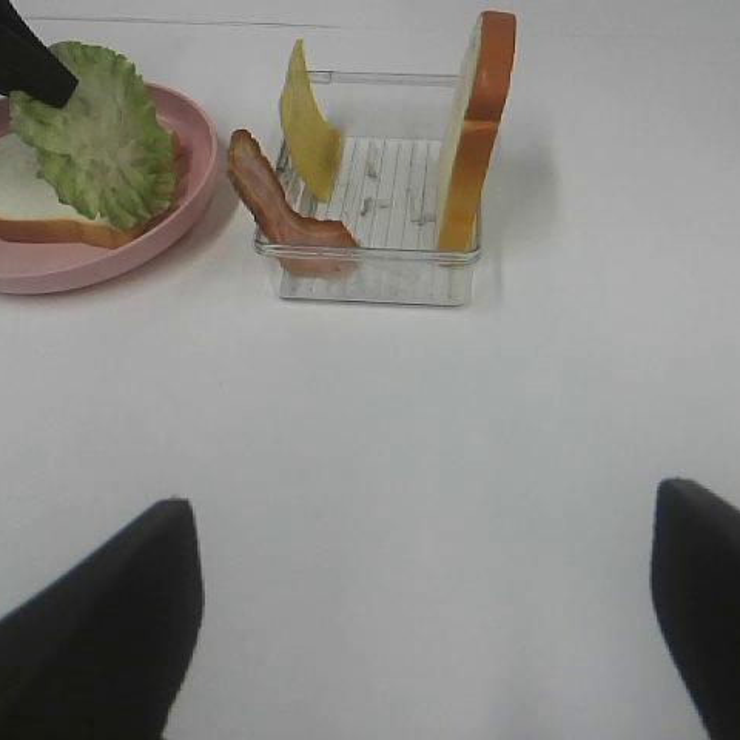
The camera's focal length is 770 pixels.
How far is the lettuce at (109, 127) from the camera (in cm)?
49.8
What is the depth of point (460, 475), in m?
0.40
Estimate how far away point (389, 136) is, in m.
0.59
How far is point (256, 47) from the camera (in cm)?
67.3
